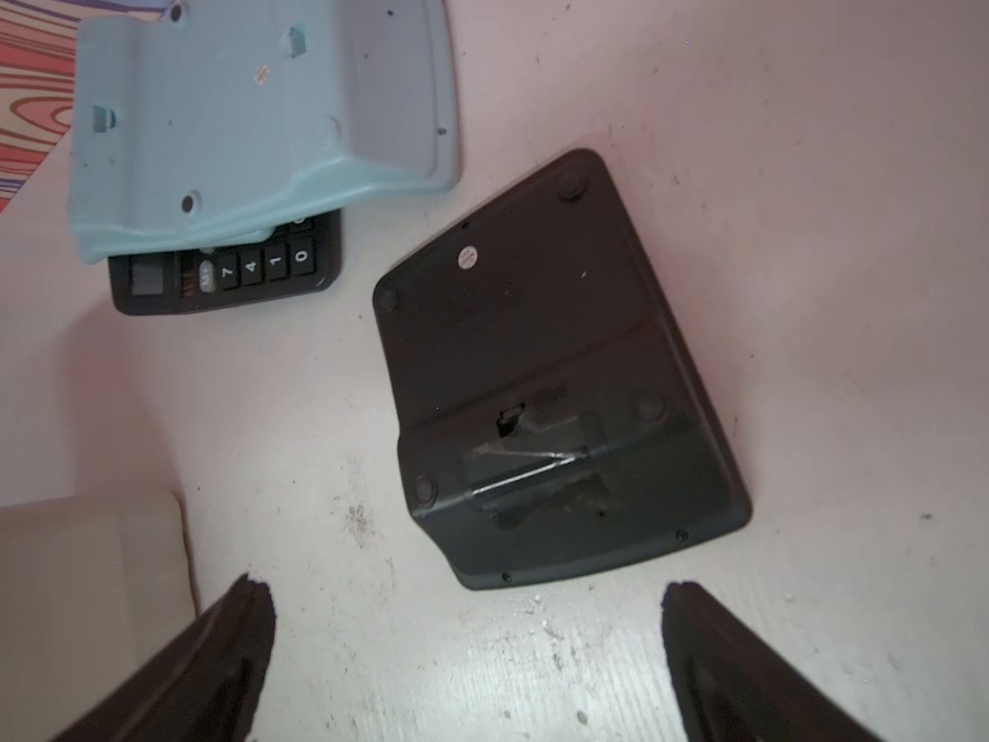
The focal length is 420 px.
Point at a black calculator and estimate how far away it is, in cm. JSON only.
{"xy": [550, 386], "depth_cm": 14.7}
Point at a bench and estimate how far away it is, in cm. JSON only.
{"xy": [866, 256], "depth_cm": 13.3}
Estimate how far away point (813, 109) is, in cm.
13.9
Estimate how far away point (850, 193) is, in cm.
13.5
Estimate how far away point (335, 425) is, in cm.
23.3
